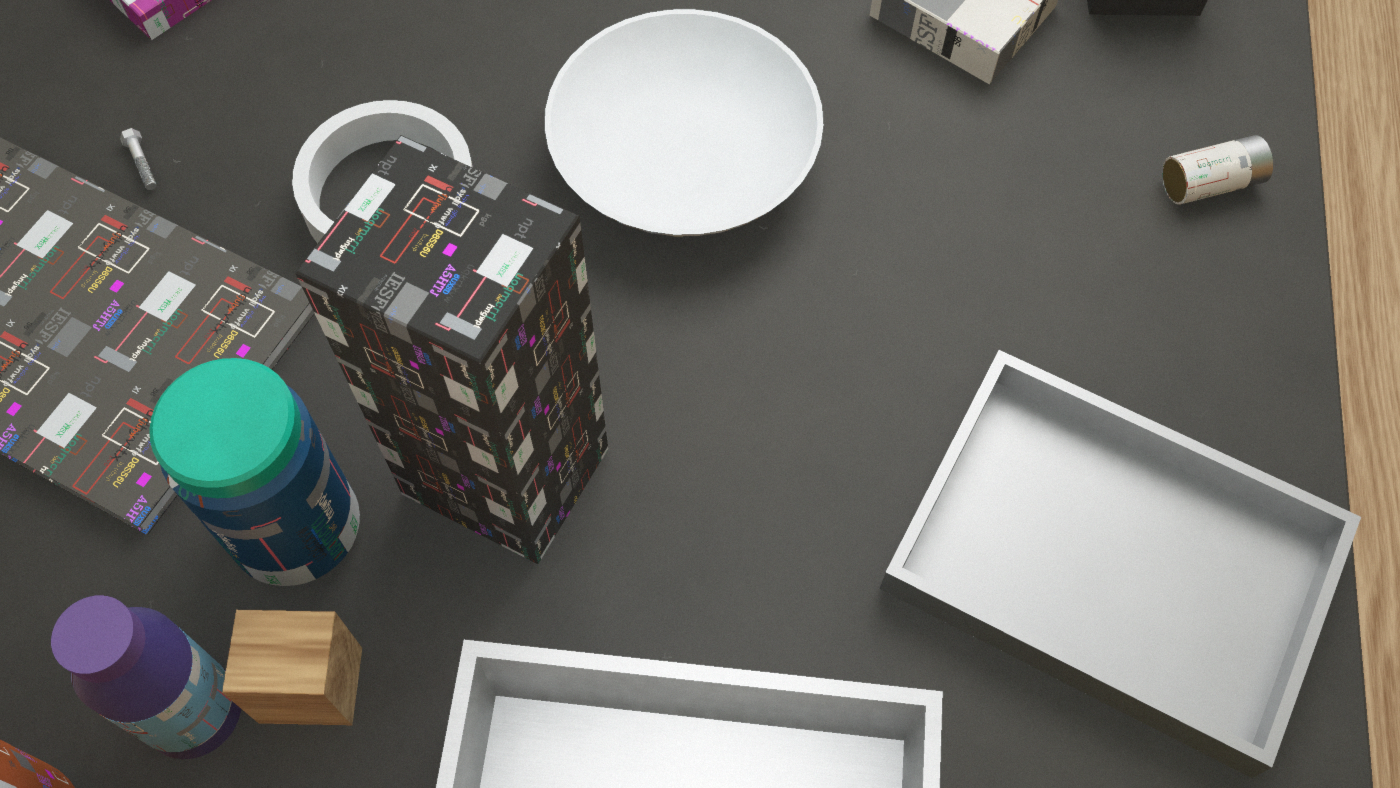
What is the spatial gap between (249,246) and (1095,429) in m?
0.444

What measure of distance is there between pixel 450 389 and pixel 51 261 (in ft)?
1.059

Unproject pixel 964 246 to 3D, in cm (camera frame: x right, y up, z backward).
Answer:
(14.0, 7.8, -73.7)

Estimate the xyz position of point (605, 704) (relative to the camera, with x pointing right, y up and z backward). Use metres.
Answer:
(-0.042, -0.137, -0.618)

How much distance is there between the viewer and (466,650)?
56.9 centimetres

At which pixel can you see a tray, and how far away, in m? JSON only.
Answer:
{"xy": [1126, 562], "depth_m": 0.656}

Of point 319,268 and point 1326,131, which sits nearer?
point 319,268

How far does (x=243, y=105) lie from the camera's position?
774 mm

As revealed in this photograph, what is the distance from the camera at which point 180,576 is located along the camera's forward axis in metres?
0.652

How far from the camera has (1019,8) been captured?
0.774 meters

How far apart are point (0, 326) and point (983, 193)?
1.675 ft

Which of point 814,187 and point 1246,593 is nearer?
point 1246,593

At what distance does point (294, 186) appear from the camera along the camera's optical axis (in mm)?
721

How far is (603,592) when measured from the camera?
0.651 m

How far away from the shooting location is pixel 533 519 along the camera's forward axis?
61.5cm

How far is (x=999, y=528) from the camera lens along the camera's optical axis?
66.3cm

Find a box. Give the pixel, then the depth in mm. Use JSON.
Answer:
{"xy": [466, 342], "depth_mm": 475}

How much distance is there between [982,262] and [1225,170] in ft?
0.446
